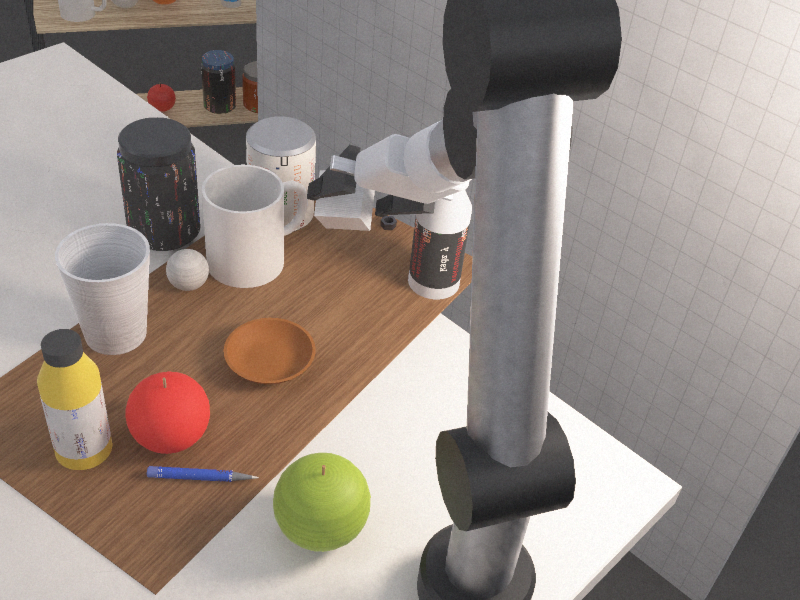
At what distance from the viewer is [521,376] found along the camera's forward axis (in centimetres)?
60.4

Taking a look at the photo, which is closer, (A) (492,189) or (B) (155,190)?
(A) (492,189)

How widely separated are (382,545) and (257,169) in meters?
0.417

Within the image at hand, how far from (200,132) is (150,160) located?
54.16 inches

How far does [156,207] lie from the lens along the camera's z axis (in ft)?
3.277

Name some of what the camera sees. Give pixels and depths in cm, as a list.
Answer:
- bowl (269,350): 94.6 cm
- jar (159,182): 97.9 cm

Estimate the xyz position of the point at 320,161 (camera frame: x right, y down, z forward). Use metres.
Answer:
(-0.136, -0.237, 1.661)

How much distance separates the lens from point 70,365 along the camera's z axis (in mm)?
759

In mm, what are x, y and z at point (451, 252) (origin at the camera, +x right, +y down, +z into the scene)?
(52, -48, 985)

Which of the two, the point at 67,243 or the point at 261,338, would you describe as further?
the point at 261,338

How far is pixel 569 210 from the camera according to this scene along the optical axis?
1.303 metres

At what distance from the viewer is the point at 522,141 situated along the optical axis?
1.747ft

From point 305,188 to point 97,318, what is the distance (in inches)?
10.92

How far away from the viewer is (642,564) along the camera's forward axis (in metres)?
1.522

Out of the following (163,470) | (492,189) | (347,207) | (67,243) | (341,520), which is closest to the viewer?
(492,189)

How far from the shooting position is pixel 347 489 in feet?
2.486

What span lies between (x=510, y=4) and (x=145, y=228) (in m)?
0.620

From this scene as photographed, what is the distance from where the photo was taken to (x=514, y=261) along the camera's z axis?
0.567 m
